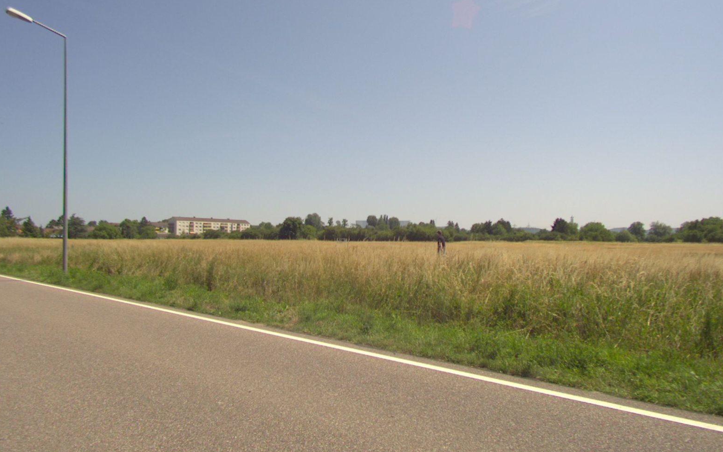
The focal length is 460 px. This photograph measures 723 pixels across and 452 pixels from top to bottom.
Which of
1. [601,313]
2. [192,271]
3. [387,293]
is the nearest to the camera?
[601,313]

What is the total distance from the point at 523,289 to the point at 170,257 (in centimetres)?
1222

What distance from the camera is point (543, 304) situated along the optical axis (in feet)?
22.1

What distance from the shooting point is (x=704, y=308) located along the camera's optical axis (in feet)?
20.2

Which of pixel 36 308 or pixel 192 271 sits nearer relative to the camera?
pixel 36 308

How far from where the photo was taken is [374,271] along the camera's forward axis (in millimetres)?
10042

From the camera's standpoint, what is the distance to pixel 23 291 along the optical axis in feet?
42.4

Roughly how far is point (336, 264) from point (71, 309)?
5.94 metres

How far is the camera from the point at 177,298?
10573mm

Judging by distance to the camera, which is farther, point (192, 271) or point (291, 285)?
point (192, 271)

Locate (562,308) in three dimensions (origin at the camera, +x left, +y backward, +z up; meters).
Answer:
(-2.75, -6.41, -1.10)

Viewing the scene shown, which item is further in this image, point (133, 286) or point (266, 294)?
point (133, 286)

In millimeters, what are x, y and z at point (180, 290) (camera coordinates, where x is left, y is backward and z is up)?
(4584, -11613, -1589)

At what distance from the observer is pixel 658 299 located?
6.14m

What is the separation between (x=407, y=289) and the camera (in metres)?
8.62

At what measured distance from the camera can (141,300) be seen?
1046cm

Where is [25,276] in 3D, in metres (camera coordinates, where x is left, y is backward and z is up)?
(12.47, -16.91, -1.81)

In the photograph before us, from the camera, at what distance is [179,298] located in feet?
34.6

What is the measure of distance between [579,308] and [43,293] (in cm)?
1279

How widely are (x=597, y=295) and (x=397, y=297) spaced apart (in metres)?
3.22

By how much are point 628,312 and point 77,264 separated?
65.7 feet

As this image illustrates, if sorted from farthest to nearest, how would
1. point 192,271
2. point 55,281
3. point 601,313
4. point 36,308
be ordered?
point 55,281, point 192,271, point 36,308, point 601,313

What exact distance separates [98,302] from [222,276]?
2.79m
